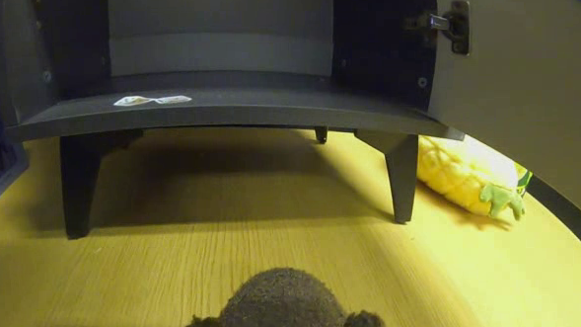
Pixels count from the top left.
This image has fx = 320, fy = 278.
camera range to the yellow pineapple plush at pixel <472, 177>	36 cm
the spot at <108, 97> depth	24 cm
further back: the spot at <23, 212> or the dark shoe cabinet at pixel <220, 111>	The spot at <23, 212>
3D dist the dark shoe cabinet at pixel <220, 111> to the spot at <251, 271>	14 cm
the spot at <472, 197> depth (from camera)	37 cm
